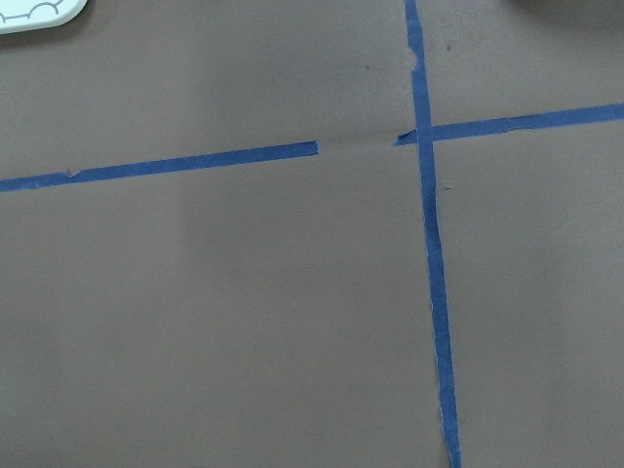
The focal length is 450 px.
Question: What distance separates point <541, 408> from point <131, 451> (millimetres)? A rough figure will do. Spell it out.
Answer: Two hundred seventy-six millimetres.

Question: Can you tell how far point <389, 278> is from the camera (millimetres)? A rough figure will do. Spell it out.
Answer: Two hundred ninety-seven millimetres.

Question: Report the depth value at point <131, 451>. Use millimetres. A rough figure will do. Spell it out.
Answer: Three hundred eighteen millimetres.

